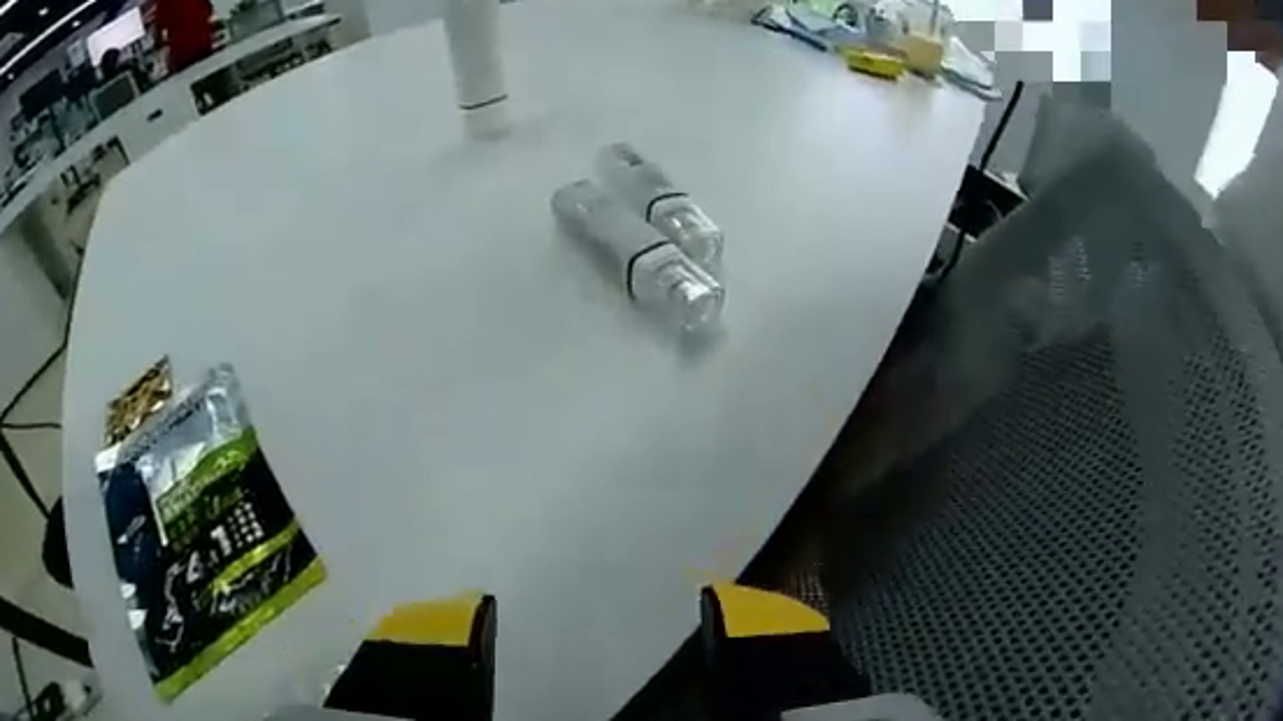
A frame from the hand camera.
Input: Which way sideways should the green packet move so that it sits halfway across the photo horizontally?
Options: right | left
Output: right
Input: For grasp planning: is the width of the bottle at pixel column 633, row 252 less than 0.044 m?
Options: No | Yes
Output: Yes
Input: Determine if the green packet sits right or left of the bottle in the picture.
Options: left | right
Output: left
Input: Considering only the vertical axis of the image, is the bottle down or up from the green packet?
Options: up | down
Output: up
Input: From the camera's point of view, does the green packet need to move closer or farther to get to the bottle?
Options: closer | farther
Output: farther
